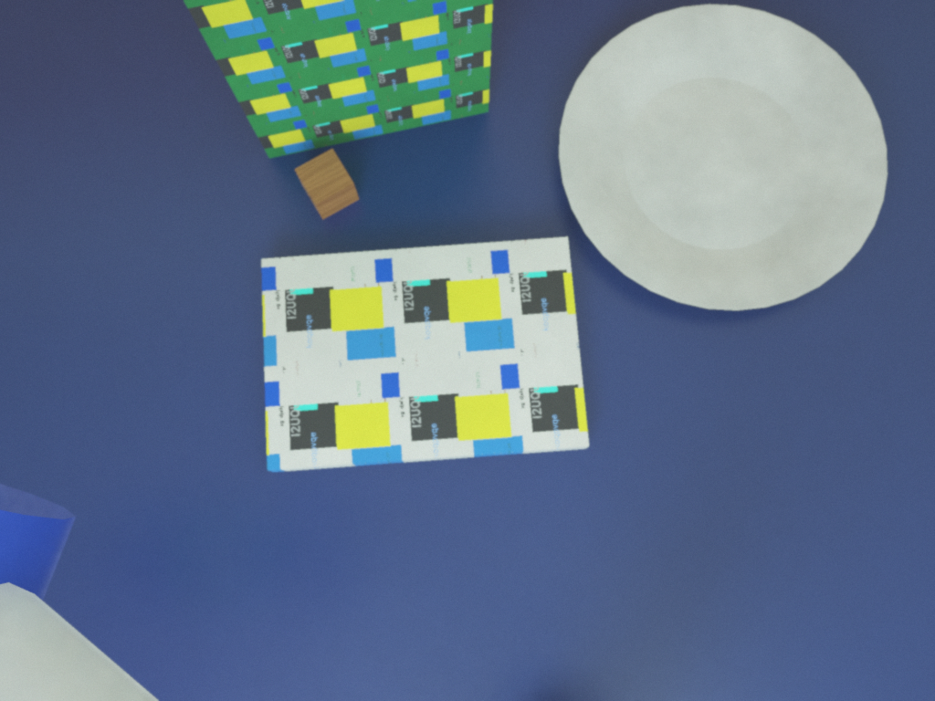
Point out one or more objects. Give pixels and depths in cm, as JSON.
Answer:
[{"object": "book", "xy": [421, 355], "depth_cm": 68.2}]

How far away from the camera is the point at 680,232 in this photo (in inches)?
28.29

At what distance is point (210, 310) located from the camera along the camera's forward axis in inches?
28.01

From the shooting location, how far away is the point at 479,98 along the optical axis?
71.7 cm

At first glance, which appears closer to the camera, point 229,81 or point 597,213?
point 229,81

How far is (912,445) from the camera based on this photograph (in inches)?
27.04

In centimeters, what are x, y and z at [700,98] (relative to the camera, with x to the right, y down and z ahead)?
(19.8, -21.4, 74.3)

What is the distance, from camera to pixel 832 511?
26.65 inches

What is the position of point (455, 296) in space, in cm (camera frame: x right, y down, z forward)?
(-1.0, -4.3, 69.1)

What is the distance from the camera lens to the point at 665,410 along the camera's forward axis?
2.275ft

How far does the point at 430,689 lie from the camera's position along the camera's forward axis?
0.652 m

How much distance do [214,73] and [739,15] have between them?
0.449m

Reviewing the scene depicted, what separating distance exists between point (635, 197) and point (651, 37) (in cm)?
13.8

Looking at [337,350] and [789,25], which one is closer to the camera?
[337,350]

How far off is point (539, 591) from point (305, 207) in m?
0.362

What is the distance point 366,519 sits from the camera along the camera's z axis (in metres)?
0.677

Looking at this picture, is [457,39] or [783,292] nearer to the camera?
[457,39]

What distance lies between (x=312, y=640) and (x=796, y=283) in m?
0.465
